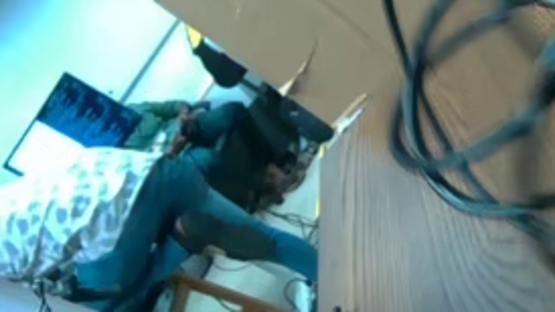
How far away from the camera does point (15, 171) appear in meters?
2.973

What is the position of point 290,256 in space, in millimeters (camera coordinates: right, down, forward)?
(53, 324, 2183)

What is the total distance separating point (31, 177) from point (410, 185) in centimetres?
162.0

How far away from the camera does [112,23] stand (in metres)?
4.120

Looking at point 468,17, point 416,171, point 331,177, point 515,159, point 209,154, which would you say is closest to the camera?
point 515,159

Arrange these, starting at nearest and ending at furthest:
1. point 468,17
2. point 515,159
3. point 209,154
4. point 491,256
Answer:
point 491,256
point 515,159
point 468,17
point 209,154

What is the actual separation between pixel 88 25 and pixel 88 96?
1.330 meters

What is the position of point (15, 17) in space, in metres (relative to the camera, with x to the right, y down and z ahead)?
(-1.498, -0.818, 4.135)

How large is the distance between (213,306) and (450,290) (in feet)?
6.568

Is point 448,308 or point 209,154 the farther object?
point 209,154

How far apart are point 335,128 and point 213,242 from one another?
1.131 metres

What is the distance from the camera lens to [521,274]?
0.472 metres

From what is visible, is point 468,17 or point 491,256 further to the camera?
point 468,17

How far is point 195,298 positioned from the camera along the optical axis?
237.1 cm

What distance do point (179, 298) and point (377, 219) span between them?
63.34 inches

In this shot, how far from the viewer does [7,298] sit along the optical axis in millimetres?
489

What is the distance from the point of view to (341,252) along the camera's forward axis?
0.782m

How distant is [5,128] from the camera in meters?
4.411

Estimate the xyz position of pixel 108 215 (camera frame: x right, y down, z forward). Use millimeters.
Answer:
(-453, 163, 1947)

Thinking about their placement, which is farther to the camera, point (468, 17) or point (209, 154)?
point (209, 154)

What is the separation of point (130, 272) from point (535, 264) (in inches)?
65.89

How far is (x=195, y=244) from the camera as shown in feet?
6.812

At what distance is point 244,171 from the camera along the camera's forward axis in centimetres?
406.8
